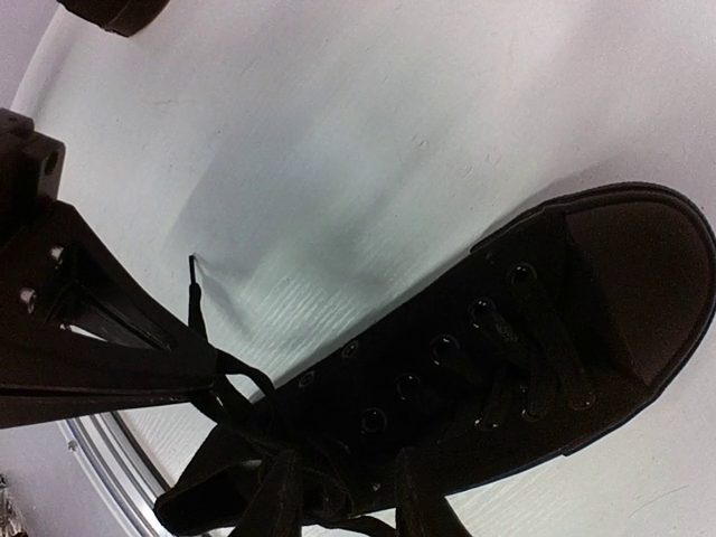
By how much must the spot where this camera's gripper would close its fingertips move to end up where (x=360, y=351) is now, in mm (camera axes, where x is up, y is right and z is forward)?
(23, 1, 37)

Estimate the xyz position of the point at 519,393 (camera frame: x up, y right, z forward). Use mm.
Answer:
(-39, 53, 109)

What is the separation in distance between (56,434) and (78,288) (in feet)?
1.03

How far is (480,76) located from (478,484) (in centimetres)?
17.0

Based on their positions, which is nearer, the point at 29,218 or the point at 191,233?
the point at 29,218

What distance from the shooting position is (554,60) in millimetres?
138

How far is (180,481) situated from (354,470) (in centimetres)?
8.9

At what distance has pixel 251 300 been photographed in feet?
0.65

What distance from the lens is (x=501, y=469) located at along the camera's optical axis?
0.12 m

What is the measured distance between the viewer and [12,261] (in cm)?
7.9

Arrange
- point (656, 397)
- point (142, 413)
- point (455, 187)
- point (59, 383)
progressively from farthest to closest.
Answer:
point (142, 413) > point (455, 187) > point (656, 397) > point (59, 383)

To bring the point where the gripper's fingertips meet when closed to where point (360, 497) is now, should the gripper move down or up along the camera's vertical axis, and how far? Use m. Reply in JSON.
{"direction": "down", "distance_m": 0.025}

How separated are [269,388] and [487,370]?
0.08 meters

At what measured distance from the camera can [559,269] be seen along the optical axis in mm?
103

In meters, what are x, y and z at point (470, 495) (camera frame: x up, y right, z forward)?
(-0.108, 0.058, 0.157)

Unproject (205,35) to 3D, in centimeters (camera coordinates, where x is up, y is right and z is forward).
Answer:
(15.4, -9.5, 21.0)

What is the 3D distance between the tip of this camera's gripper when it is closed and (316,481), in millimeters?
30

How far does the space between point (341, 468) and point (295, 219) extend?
117 mm

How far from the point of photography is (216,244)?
20.6cm

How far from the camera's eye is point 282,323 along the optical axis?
19.1cm

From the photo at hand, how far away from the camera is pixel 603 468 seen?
0.13 m

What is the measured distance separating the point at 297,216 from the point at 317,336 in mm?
59

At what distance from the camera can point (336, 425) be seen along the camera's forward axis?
0.403ft

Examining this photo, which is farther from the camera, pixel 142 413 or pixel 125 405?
pixel 142 413

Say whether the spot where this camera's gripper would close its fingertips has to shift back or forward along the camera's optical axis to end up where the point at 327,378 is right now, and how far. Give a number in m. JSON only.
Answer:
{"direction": "forward", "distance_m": 0.039}

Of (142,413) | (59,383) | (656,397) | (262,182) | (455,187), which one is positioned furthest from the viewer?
(142,413)

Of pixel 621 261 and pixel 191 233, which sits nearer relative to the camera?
pixel 621 261
